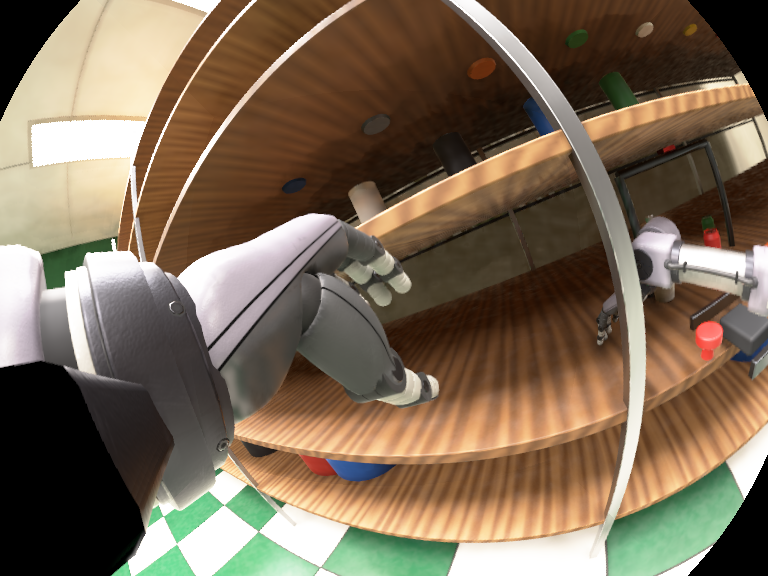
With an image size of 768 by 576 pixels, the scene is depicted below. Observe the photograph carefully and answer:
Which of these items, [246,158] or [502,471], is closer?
[246,158]

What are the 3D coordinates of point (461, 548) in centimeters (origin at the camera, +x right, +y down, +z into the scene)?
(31.7, 106.4, 59.7)

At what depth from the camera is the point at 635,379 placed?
207 mm

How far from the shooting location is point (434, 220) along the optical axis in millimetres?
377

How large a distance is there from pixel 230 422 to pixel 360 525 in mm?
965

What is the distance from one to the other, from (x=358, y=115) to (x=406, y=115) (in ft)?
0.60

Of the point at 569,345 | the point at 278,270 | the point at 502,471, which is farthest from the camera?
the point at 502,471

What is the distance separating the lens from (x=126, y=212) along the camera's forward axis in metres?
1.10

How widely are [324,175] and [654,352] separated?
111.5 centimetres

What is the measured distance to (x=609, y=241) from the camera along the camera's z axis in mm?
205

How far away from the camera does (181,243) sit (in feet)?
2.48

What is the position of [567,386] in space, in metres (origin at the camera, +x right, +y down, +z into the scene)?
(0.343, 0.184, 0.359)

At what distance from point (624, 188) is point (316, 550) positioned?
1.88 meters

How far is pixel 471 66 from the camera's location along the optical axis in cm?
48.4

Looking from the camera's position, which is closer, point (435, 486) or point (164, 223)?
point (435, 486)

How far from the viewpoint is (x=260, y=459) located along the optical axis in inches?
48.21

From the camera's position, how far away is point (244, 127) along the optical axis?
43.5cm

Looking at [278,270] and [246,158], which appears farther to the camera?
[246,158]

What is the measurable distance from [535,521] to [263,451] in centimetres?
153.4

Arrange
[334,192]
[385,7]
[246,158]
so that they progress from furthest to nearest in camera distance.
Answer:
[334,192], [246,158], [385,7]

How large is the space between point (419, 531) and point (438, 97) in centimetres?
134.9

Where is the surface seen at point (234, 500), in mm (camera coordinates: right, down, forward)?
(-1200, 1706, 1252)

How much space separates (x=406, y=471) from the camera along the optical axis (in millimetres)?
818
